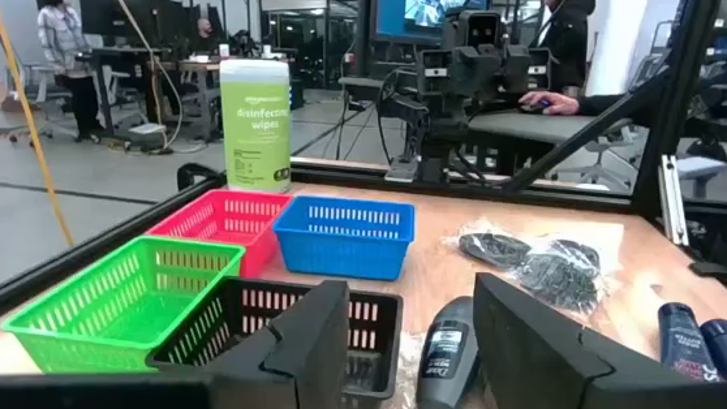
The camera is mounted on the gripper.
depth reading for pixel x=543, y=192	76.0 centimeters
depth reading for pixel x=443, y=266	51.5 centimeters
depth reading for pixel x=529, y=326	7.4 centimeters
